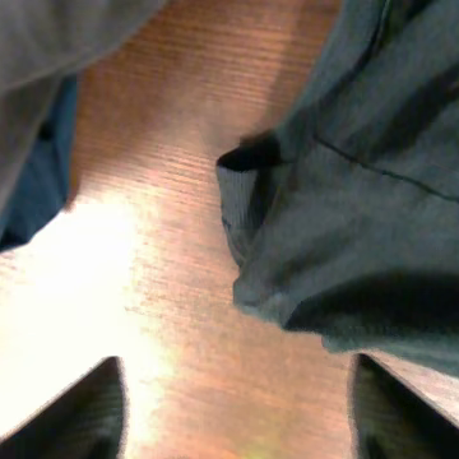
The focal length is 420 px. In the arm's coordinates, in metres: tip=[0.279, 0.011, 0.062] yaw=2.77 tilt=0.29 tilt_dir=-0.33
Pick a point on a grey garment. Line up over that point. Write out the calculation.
Grey garment: pixel (436, 199)
Going straight down, the gripper lands at: (278, 273)
Gap right in the picture: about 0.042 m
Gap up in the picture: about 0.029 m
Picture right, in the arm's axes = (cos(yaw), sin(yaw)) = (cos(2.77), sin(2.77)) = (-0.932, 0.363)
Picture up, in the arm's axes = (-sin(yaw), cos(yaw)) = (-0.363, -0.932)
Move = gap right * picture right + gap up * picture up = 0.042 * (-0.932, 0.363) + 0.029 * (-0.363, -0.932) = (-0.050, -0.012) m
Goal = tip + move = (0.279, 0.011) + (-0.050, -0.012) = (0.229, -0.001) m
Distance to move = sqrt((-0.050)^2 + (-0.012)^2) = 0.051 m
Lined up already (within 0.02 m)? 0.051 >= 0.02, so no
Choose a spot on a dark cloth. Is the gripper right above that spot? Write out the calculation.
Dark cloth: pixel (40, 196)
Going straight down, the gripper lands at: (278, 273)
Gap right in the picture: about -0.100 m
Gap up in the picture: about 0.009 m
Picture right, in the arm's axes = (cos(yaw), sin(yaw)) = (cos(2.77), sin(2.77)) = (-0.932, 0.363)
Picture up, in the arm's axes = (-sin(yaw), cos(yaw)) = (-0.363, -0.932)
Move = gap right * picture right + gap up * picture up = -0.100 * (-0.932, 0.363) + 0.009 * (-0.363, -0.932) = (0.090, -0.045) m
Goal = tip + move = (0.279, 0.011) + (0.090, -0.045) = (0.369, -0.034) m
Distance to move = sqrt(0.090^2 + (-0.045)^2) = 0.101 m
Lined up (within 0.02 m)? 0.101 >= 0.02, so no
